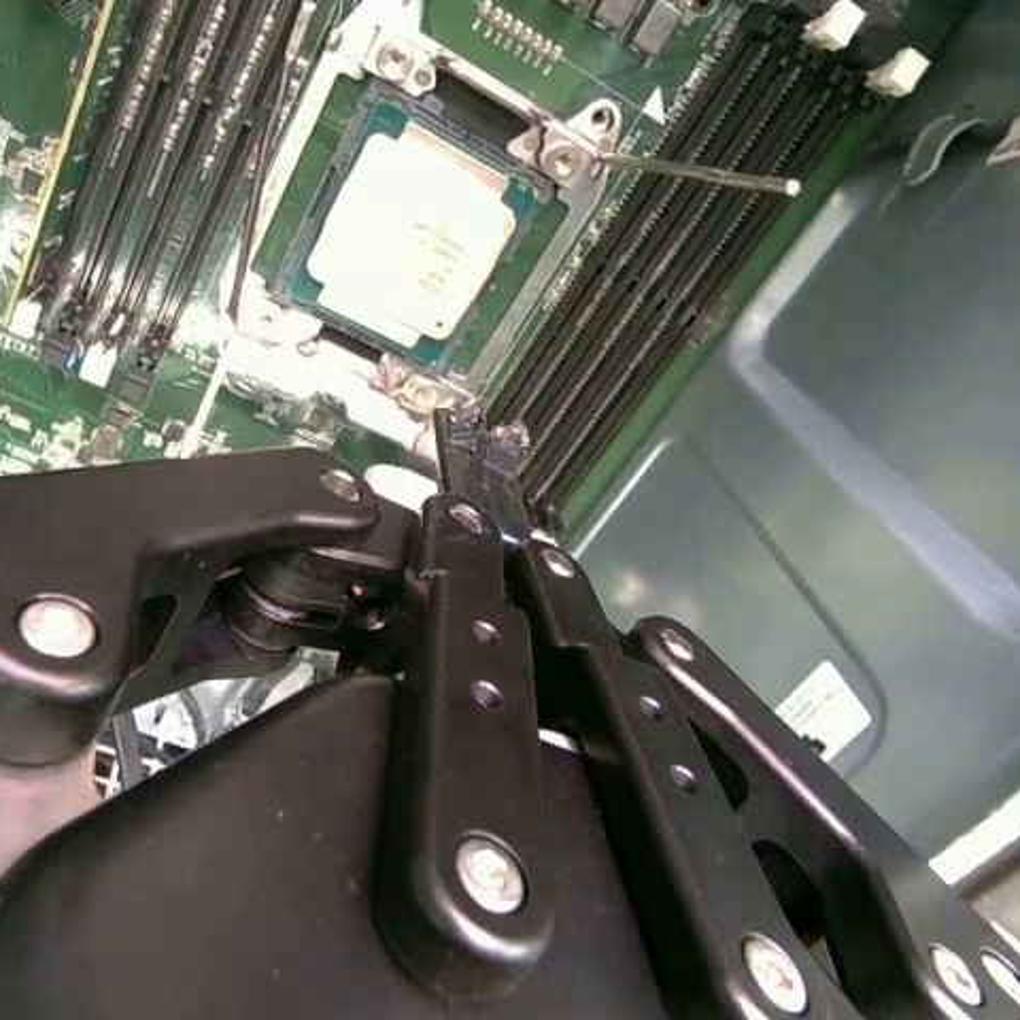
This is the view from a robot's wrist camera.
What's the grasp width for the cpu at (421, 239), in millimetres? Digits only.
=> 42
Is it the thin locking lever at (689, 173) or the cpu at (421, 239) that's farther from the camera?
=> cpu
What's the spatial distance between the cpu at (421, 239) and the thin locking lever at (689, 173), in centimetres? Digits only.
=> 6.6
